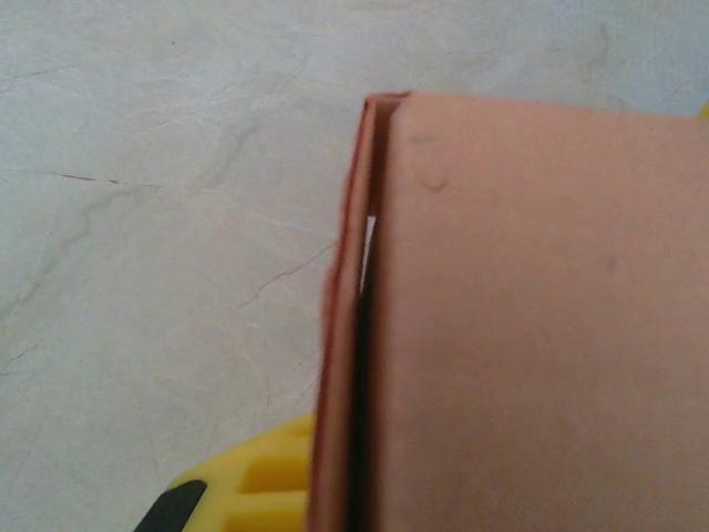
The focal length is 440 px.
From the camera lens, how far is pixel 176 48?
0.194 meters

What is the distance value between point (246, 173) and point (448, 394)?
0.132 meters

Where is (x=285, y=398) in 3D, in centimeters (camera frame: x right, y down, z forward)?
(-1.7, 3.6, 12.0)

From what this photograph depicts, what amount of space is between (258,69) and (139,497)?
0.572ft

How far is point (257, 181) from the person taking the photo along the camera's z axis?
0.161 metres

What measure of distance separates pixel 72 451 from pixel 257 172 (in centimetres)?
10.5

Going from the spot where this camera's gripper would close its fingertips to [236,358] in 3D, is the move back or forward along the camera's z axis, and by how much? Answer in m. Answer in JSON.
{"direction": "forward", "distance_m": 0.030}

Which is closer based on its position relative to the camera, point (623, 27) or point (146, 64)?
point (146, 64)

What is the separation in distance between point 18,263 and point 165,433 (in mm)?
68

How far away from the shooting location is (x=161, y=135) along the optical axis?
0.163m

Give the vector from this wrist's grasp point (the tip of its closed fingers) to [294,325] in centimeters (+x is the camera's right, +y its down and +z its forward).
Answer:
(-1.7, -1.8, 4.0)

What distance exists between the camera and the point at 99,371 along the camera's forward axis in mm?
113

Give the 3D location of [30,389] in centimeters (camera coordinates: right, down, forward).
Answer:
(-8.0, 3.1, 10.8)

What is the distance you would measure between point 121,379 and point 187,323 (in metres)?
0.022

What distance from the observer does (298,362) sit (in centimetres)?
12.6

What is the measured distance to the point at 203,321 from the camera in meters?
0.127

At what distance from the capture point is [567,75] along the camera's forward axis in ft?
0.846

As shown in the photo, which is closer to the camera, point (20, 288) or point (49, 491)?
point (49, 491)

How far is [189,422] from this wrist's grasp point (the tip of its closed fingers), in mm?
46

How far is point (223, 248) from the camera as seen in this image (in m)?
0.142

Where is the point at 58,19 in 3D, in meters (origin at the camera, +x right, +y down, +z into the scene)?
(-0.126, -0.108, 0.187)

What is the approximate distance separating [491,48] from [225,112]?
0.557 feet

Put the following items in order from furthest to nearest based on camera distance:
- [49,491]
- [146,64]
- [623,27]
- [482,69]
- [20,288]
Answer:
[623,27]
[482,69]
[146,64]
[20,288]
[49,491]

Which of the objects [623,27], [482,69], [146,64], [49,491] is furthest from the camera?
[623,27]

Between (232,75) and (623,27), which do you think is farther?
(623,27)

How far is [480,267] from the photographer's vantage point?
5.5cm

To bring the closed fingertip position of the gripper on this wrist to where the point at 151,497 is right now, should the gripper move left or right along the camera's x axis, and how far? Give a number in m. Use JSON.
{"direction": "left", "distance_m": 0.047}
